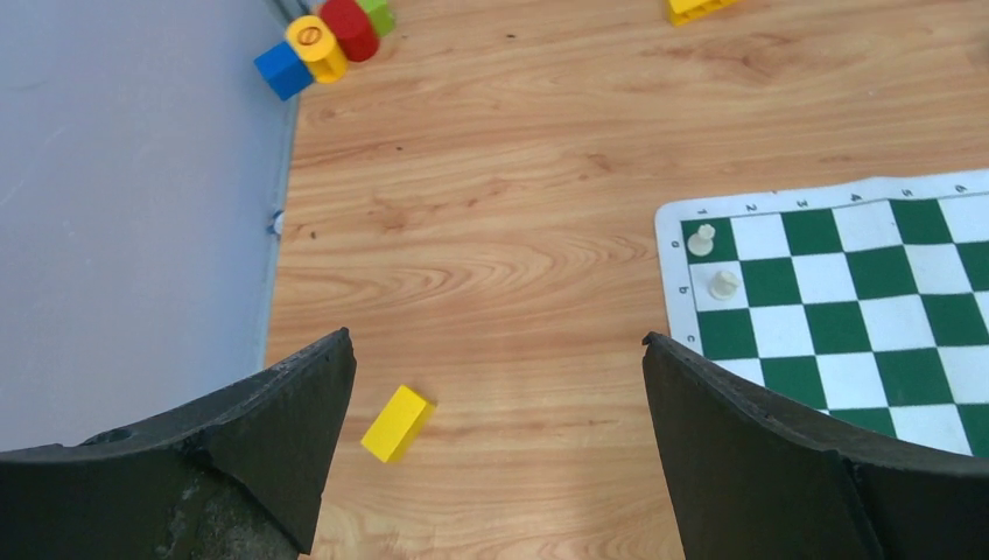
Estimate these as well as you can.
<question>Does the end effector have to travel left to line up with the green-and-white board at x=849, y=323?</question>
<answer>no</answer>
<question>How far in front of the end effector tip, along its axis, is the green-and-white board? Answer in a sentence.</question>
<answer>In the gripper's forward direction, the gap from the tips to the green-and-white board measures 119 millimeters.</answer>
